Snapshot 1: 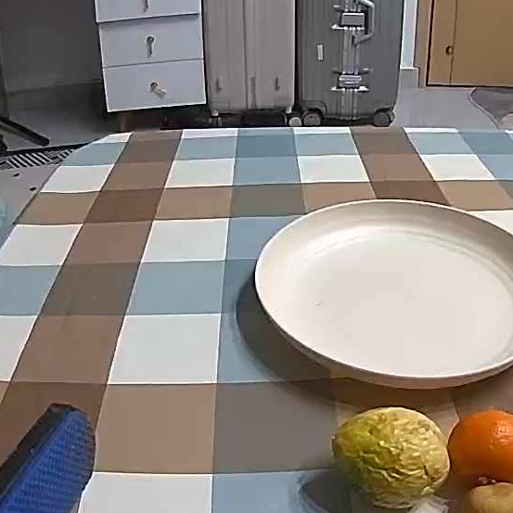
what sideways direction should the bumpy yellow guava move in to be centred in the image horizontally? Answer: Left.
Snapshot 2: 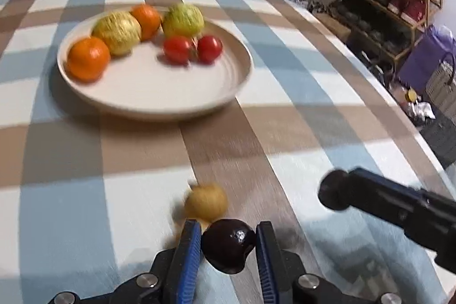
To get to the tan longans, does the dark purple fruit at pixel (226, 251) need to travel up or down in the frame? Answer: Up.
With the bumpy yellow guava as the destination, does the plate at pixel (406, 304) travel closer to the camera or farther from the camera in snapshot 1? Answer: Closer.
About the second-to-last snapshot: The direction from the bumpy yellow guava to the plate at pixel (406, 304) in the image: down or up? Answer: Up.
